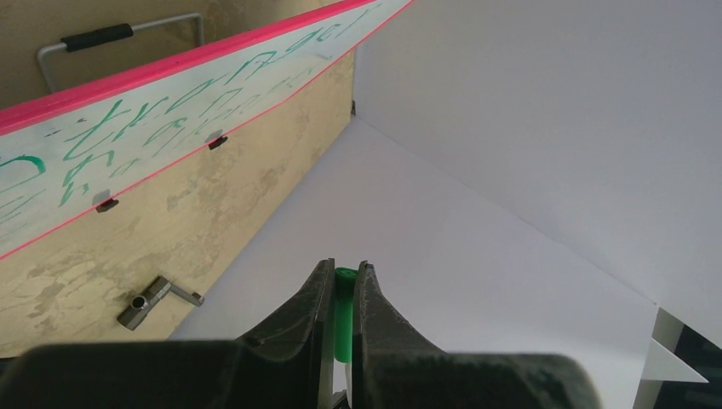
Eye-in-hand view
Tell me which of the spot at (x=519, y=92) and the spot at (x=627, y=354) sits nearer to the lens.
The spot at (x=519, y=92) sits closer.

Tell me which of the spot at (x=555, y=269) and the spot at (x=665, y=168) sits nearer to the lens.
The spot at (x=665, y=168) sits closer.

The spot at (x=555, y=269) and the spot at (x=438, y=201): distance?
Best guess: 33.3 centimetres.

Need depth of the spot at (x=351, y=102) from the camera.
Its depth is about 97.6 centimetres.

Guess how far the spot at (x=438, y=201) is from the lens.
Approximately 95.0 centimetres.

